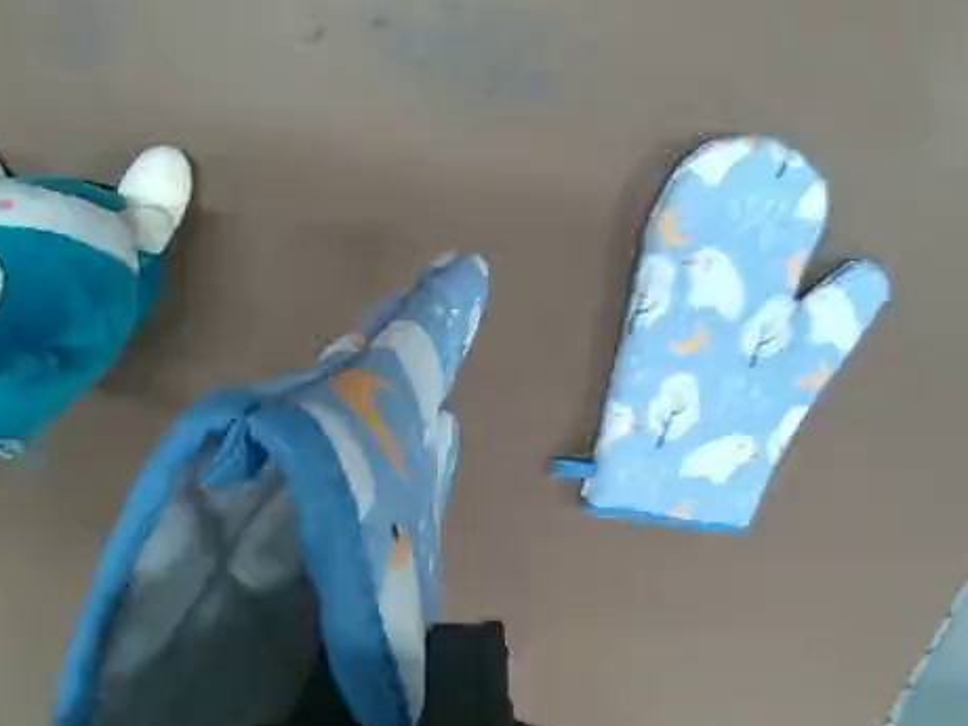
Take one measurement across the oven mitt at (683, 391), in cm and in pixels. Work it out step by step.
Physical size ≈ 25.4 cm
Endpoints: (608, 514), (818, 174)
Size in pixels = √((818 - 608)² + (514 - 174)²) = 400 px
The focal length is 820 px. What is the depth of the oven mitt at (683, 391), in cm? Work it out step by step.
Depth = focal length · physical size / size in pixels = 820 · 25.4 / 400 = 52.1 cm
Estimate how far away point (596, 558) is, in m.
0.603
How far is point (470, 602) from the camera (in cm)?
60.6
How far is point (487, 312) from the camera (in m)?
0.513
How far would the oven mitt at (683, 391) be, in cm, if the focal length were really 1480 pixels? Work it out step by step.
Depth = focal length · physical size / size in pixels = 1480 · 25.4 / 400 = 94.0 cm
